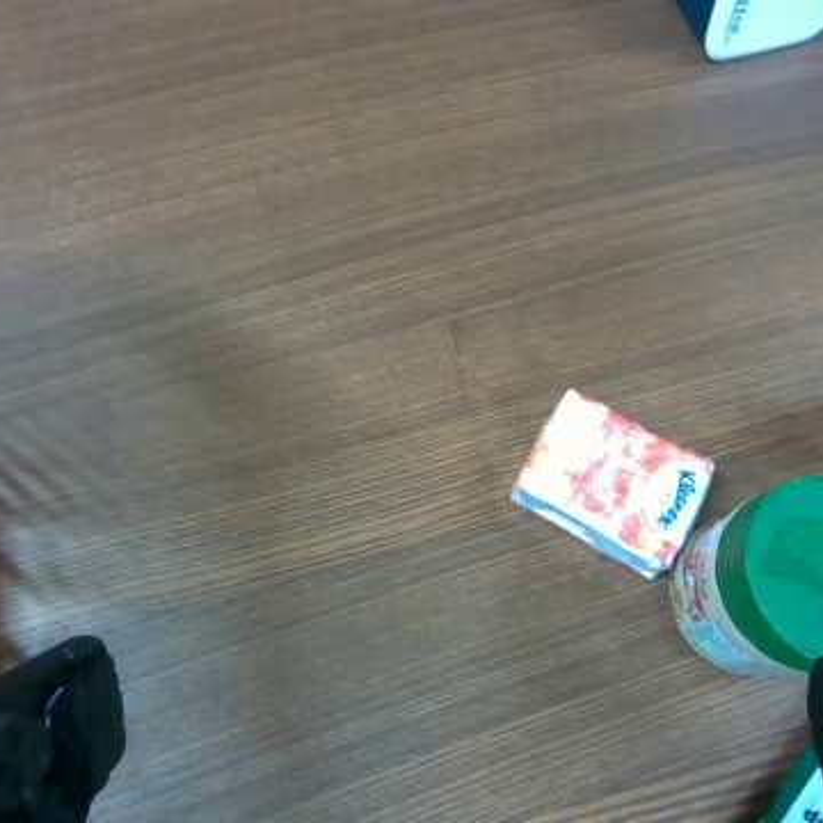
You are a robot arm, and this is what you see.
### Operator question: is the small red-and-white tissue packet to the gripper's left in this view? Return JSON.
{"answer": false}

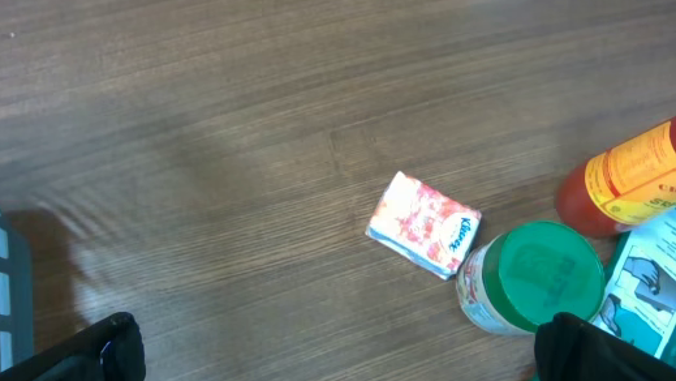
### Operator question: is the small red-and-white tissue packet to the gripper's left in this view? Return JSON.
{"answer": false}

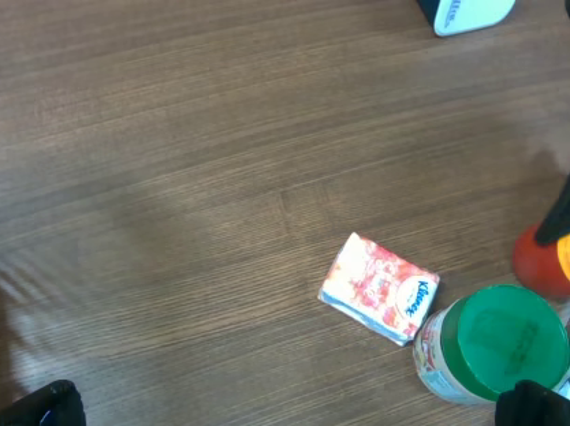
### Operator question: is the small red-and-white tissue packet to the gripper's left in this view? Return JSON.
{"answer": false}

